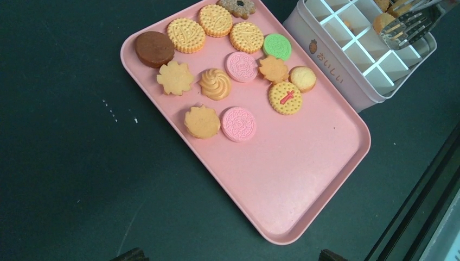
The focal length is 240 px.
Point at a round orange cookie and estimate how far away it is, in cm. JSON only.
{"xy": [285, 95], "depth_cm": 31.8}
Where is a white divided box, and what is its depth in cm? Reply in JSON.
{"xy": [368, 70], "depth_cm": 31.9}
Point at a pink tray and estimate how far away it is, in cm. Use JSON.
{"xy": [280, 172], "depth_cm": 29.4}
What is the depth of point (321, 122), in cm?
33.1
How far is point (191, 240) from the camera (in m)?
0.25
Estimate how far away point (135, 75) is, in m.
0.27
